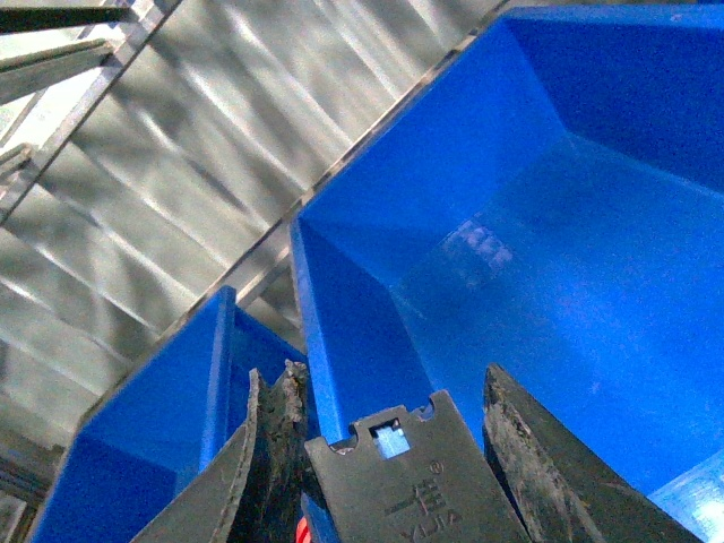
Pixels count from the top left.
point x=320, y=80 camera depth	38in
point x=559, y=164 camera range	20in
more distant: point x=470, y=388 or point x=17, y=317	Point x=17, y=317
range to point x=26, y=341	43in
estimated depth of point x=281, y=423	3in
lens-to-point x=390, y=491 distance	3in
